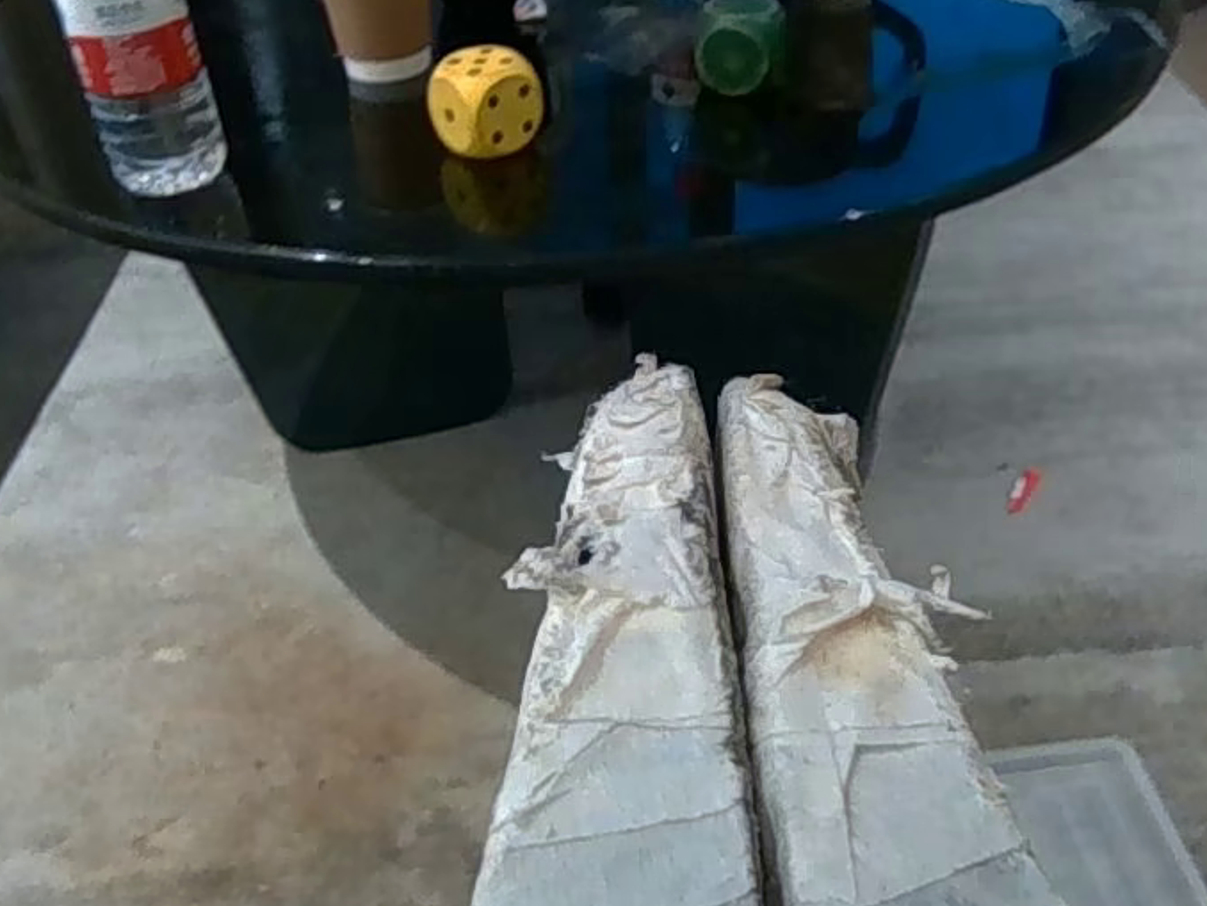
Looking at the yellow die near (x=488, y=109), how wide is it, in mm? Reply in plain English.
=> Roughly 66 mm.
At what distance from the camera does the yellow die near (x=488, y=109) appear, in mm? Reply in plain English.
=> It's roughly 652 mm from the lens.
